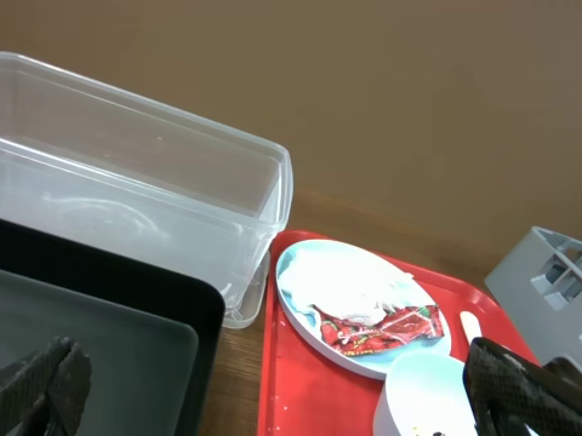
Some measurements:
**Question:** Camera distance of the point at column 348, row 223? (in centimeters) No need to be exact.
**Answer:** 58 cm

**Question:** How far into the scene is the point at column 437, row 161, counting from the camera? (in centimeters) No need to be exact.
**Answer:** 62 cm

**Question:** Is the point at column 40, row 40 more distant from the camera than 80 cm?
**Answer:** no

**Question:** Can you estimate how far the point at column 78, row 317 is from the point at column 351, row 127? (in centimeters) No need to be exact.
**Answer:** 45 cm

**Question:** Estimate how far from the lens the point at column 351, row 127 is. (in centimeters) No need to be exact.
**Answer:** 59 cm

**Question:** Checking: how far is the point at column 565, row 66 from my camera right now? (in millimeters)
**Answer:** 558 mm

